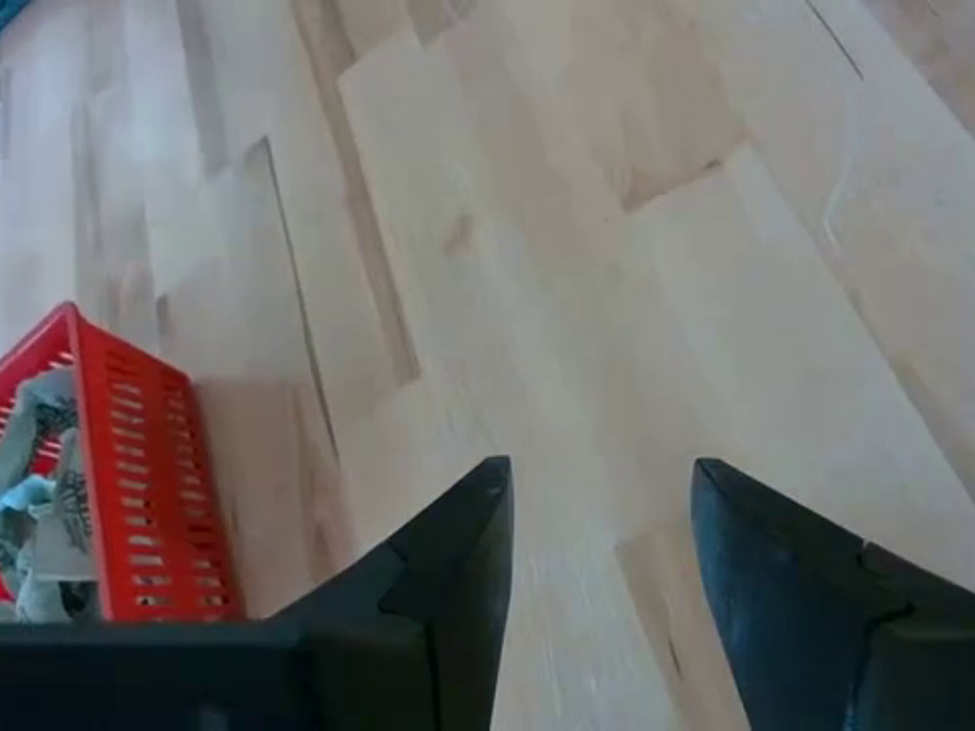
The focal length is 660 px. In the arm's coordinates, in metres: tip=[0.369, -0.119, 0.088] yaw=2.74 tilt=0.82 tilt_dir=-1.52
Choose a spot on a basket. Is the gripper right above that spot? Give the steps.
Basket: at (135, 510)
Spot straight below the gripper: (708, 538)
Offset right in the picture ≈ -0.181 m
Offset up in the picture ≈ 0.014 m
Picture right, in the arm's axes = (cos(yaw), sin(yaw)) = (cos(2.74), sin(2.74)) = (-0.920, 0.391)
Picture up, in the arm's axes = (-sin(yaw), cos(yaw)) = (-0.391, -0.920)
Move = offset right · picture right + offset up · picture up = -0.181 · (-0.920, 0.391) + 0.014 · (-0.391, -0.920) = (0.161, -0.084) m
New position = tip + move = (0.369, -0.119) + (0.161, -0.084) = (0.530, -0.203) m
Length of the move = √(0.161² + (-0.084)²) = 0.182 m
Lined up (within 0.02 m)? 0.182 ≥ 0.02, so no
